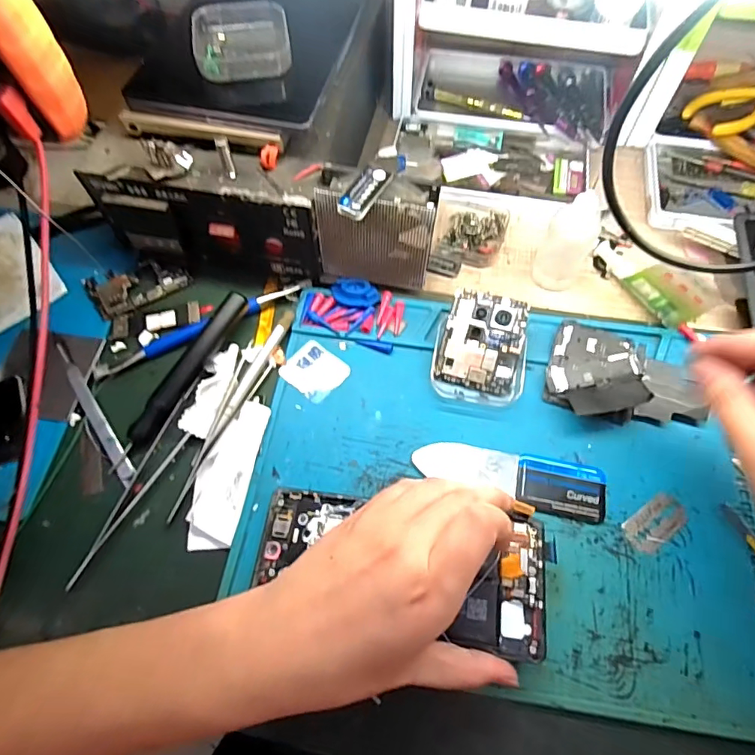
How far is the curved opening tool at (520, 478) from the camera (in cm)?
30.9
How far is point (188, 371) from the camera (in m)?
0.33
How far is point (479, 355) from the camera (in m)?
0.32
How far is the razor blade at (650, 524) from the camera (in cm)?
29.4
